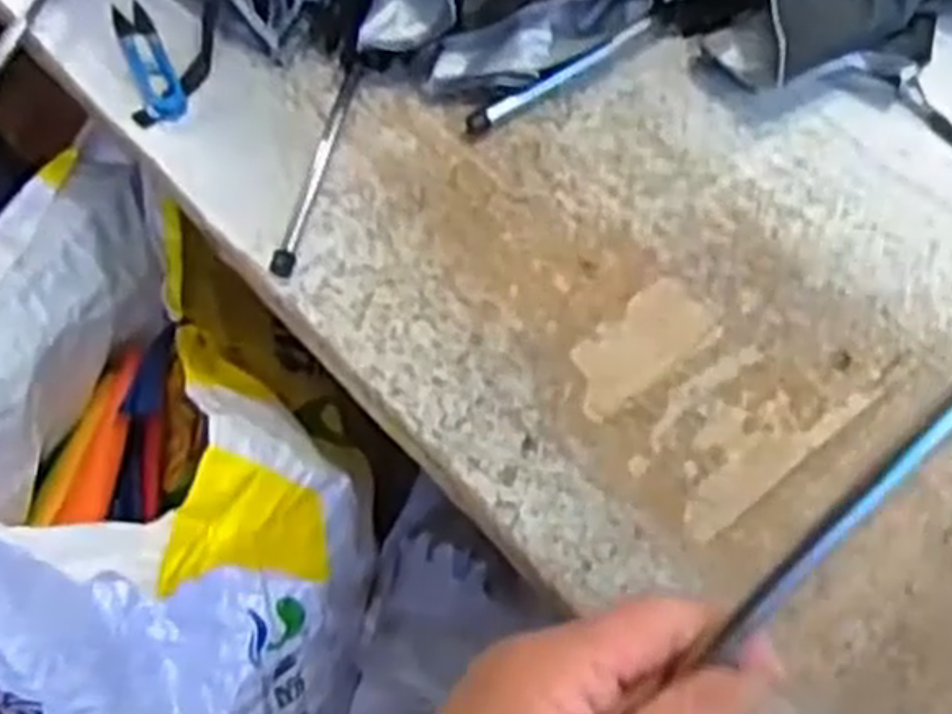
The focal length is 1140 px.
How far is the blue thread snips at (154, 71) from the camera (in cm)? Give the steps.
Opposite edges: (134, 0), (167, 123)
Real size ≈ 8.5 cm
Apparent size = √((167 - 134)² + (123 - 0)²) = 127 px
Distance = focal length × real size / apparent size = 1140 × 8.5 / 127 = 76.3 cm
